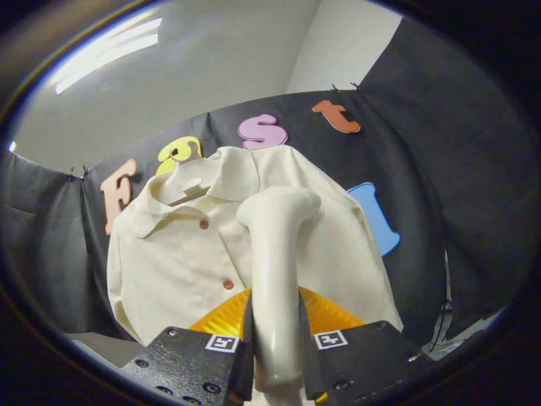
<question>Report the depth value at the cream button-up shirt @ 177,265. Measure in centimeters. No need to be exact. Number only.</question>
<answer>21</answer>
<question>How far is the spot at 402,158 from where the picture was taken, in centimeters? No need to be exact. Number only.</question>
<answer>65</answer>
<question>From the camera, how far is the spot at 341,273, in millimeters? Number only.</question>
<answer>209</answer>
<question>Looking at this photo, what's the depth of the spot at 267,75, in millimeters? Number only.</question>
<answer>1751</answer>
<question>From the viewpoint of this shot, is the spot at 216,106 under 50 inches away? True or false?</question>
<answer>false</answer>
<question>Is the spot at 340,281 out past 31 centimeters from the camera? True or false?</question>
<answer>false</answer>
